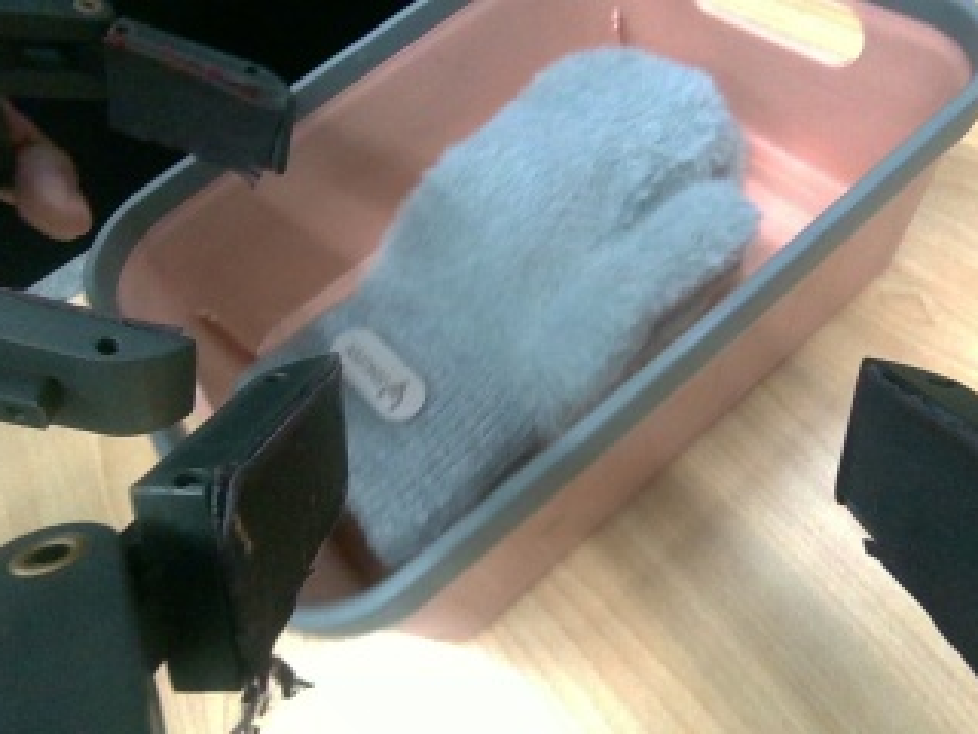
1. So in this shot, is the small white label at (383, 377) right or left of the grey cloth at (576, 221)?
Left
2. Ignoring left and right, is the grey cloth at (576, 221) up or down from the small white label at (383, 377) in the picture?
Up
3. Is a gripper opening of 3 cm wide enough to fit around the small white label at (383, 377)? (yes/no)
Yes
